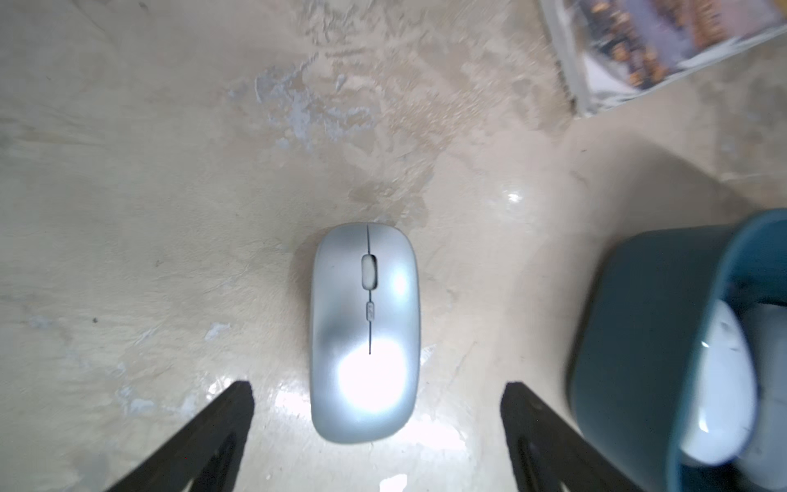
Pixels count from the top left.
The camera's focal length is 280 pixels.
> Would the silver mouse at (x=365, y=332) make it through a 3 cm-wide passage? Answer in JSON.
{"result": false}
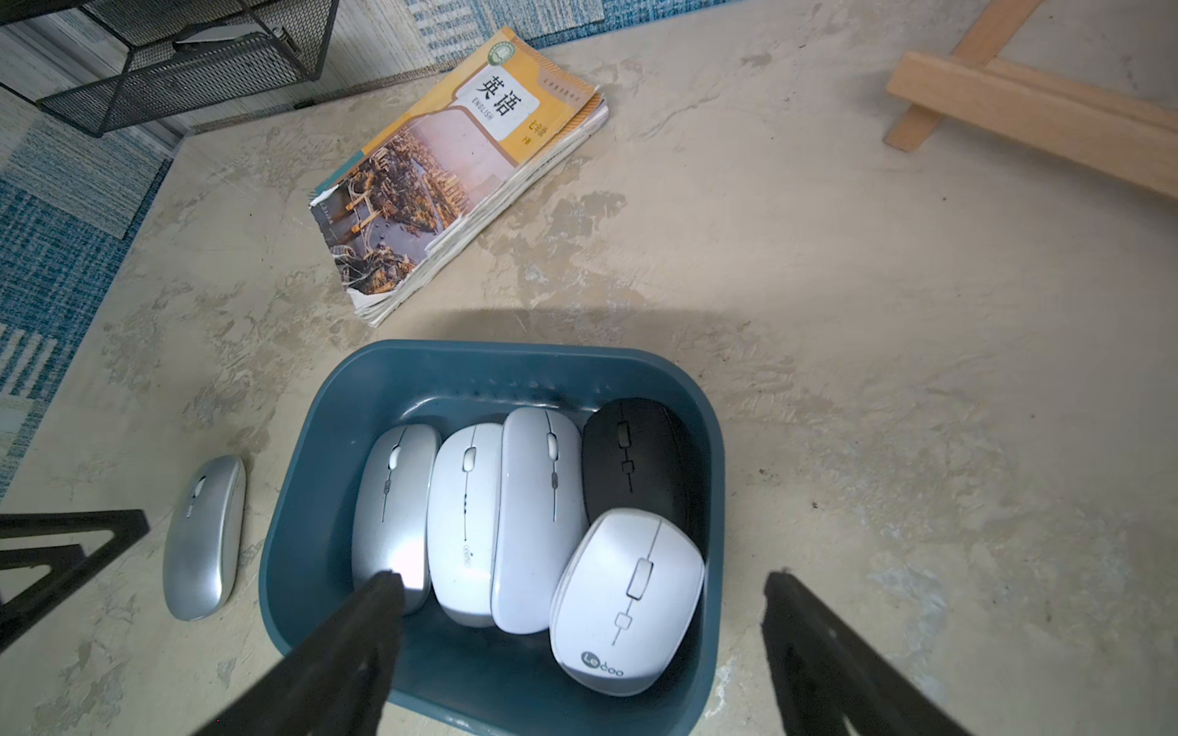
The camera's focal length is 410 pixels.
> Would the white Lecoo mouse at (x=627, y=600) make it through a 2 cm-wide passage? Answer in JSON.
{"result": false}
